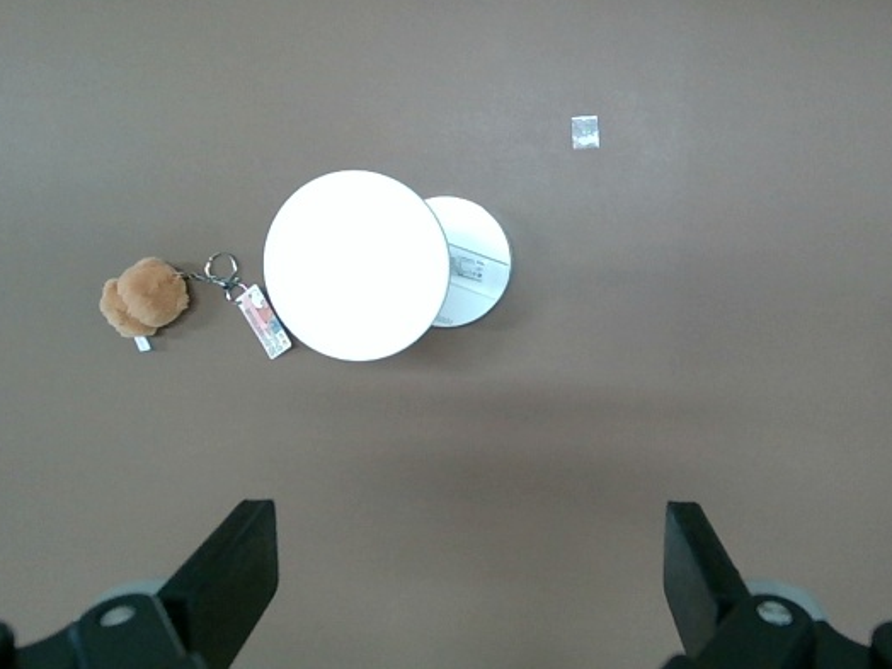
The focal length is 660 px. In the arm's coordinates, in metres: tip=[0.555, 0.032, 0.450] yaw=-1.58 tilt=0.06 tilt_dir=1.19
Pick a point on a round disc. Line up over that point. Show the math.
Round disc: pixel (356, 266)
Going straight down, the gripper lands at: (532, 301)
Offset right in the image: about -0.099 m
Offset up in the image: about 0.049 m
Image right, in the arm's axes = (cos(yaw), sin(yaw)) = (cos(-1.58), sin(-1.58)) = (-0.009, -1.000)
Image up, in the arm's axes = (-sin(yaw), cos(yaw)) = (1.000, -0.009)
Move = offset right * image right + offset up * image up = -0.099 * (-0.009, -1.000) + 0.049 * (1.000, -0.009) = (0.050, 0.099) m
Goal = tip + move = (0.555, 0.032) + (0.050, 0.099) = (0.605, 0.131) m
Length of the move = sqrt(0.050^2 + 0.099^2) = 0.111 m
Lined up already (within 0.02 m)? 0.111 >= 0.02, so no
